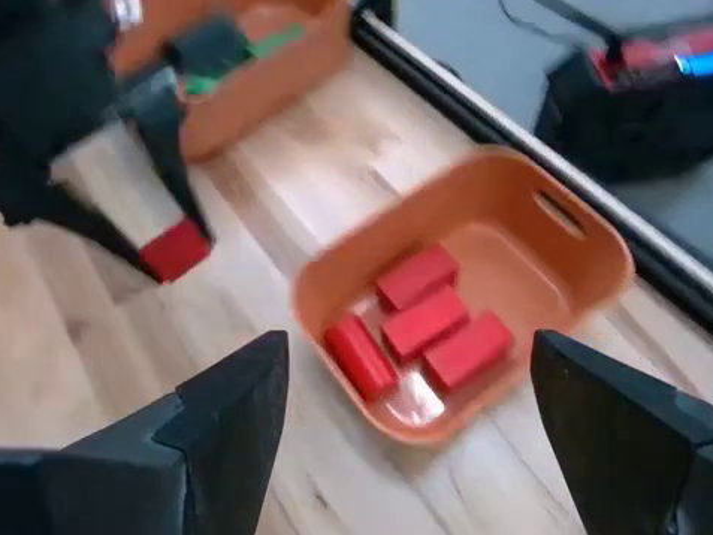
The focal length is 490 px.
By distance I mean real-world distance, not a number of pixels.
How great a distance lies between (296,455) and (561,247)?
0.250 metres

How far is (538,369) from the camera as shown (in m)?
0.100

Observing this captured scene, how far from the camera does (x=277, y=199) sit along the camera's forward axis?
18.01 inches

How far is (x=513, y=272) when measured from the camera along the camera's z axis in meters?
0.394

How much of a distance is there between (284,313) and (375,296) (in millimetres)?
77

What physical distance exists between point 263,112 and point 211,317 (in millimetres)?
212

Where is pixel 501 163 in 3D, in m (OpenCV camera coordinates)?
(0.113, -0.080, 0.374)

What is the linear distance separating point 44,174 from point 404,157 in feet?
1.045

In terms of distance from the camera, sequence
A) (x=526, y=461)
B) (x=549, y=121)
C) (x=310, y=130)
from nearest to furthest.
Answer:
1. (x=526, y=461)
2. (x=310, y=130)
3. (x=549, y=121)

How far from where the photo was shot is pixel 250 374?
8.1 centimetres

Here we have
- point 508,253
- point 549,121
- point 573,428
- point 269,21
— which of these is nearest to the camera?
point 573,428

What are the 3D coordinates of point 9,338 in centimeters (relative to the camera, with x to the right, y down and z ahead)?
(-29.7, 6.1, 41.3)

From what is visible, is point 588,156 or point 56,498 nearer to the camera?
point 56,498

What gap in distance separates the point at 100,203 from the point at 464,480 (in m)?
0.412

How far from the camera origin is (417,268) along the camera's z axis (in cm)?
37.4

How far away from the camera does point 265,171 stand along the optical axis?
0.475m

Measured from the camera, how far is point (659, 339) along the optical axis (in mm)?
360

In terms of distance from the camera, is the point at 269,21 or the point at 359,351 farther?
the point at 269,21

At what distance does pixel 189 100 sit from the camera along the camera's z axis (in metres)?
0.412

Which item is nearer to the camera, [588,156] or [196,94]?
[196,94]

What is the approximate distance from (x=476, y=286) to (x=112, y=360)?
30.2 centimetres

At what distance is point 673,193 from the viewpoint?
1.405m

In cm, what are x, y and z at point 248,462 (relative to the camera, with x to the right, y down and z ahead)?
(-1.8, 3.3, 8.0)
